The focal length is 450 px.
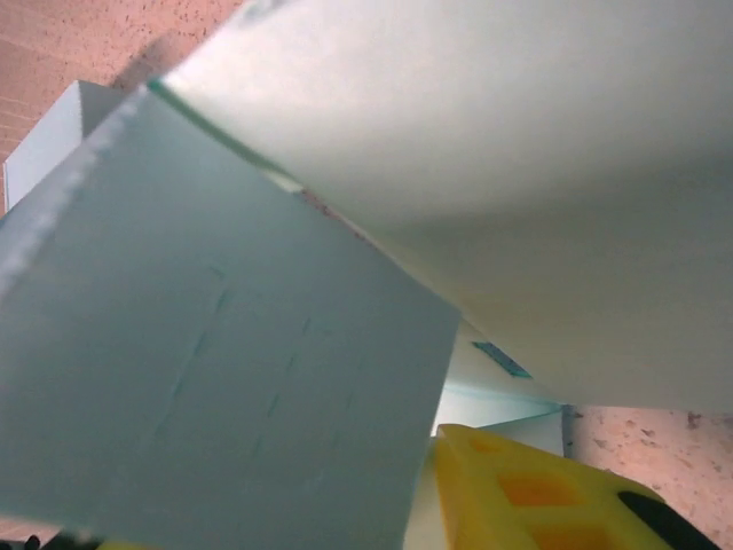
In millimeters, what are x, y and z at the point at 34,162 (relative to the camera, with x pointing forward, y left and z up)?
(263, 197, 70)

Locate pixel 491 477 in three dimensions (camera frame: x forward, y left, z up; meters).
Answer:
(0.068, -0.019, -0.030)

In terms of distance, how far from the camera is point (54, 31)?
364 millimetres

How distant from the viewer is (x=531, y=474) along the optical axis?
71 mm

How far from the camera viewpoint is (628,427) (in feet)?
0.345

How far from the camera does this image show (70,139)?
0.735 ft

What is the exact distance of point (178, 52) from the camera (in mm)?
235

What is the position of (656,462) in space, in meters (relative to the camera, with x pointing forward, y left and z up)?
(0.101, -0.066, -0.042)

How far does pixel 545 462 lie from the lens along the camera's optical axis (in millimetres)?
72

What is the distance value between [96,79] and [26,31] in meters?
0.190

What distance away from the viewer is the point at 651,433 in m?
0.102

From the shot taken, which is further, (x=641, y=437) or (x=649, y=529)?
(x=641, y=437)

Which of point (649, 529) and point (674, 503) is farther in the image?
point (674, 503)

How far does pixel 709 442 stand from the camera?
0.095 m

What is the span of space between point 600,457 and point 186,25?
10.29 inches

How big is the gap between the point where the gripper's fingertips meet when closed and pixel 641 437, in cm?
6.3

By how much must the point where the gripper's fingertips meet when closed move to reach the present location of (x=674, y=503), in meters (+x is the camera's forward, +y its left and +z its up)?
(0.007, -0.067, -0.016)

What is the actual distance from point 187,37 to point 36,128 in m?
0.111

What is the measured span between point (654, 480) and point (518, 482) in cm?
5.4

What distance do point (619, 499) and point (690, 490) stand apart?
0.054 metres

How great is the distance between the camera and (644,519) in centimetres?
5.7

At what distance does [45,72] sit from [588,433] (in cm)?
48.1
